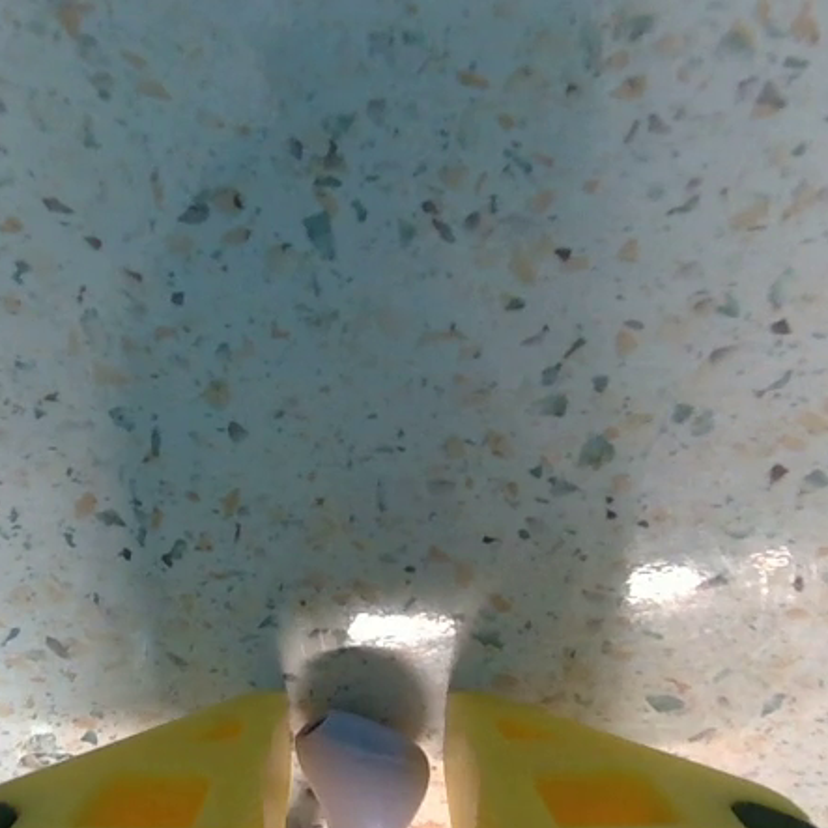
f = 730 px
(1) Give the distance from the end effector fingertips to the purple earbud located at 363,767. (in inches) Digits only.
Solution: 0.3
